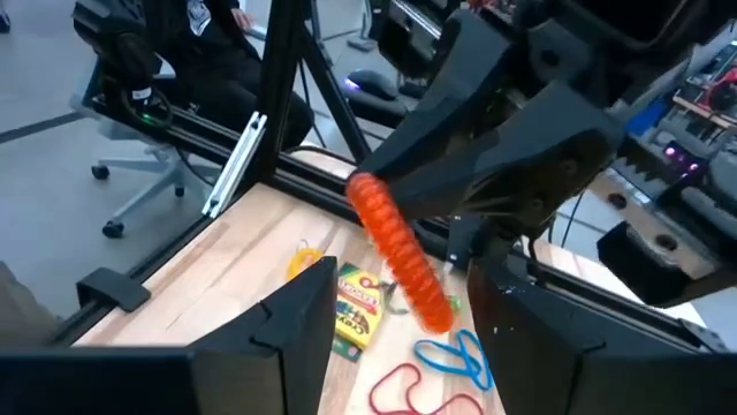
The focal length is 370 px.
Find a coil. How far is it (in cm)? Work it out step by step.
Pixel: (401, 254)
Endpoints: (356, 174), (448, 330)
Size in the image = sqrt((448 - 356)^2 + (330 - 174)^2) = 181 px
Real size: about 5.3 cm
Distance = focal length * real size / size in the image = 370 * 5.3 / 181 = 10.8 cm
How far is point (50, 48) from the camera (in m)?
2.412
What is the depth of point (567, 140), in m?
0.119
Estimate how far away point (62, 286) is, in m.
1.206
